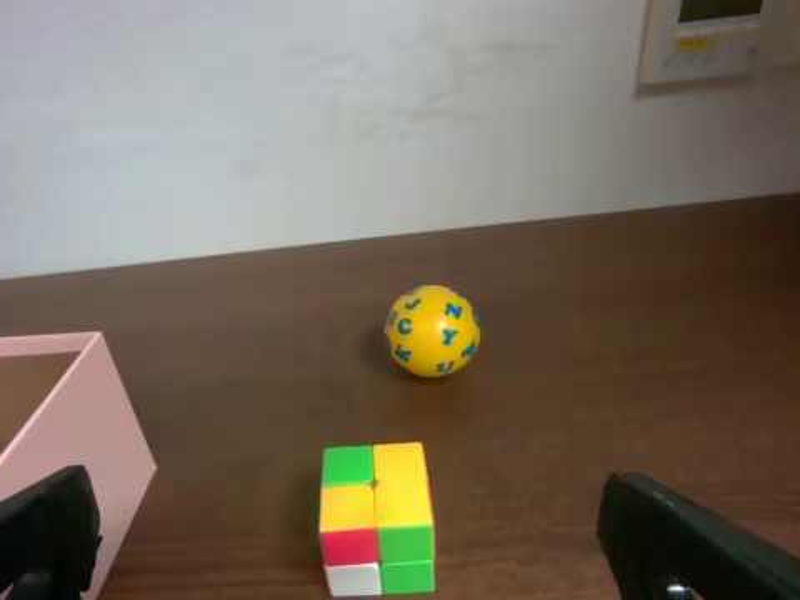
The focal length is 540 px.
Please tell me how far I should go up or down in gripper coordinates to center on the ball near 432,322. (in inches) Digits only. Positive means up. -3.6
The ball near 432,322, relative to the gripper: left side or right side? right
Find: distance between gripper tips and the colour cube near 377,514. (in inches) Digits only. 5.9
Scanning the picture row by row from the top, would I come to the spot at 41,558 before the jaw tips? no
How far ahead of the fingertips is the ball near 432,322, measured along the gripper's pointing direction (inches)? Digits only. 9.7
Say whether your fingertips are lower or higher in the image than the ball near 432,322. lower
